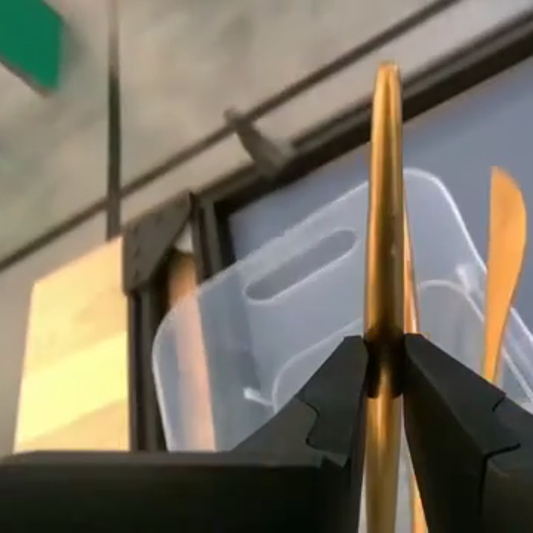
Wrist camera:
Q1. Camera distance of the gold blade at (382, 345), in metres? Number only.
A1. 0.101

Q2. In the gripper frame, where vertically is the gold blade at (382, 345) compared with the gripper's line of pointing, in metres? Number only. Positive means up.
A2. 0.006

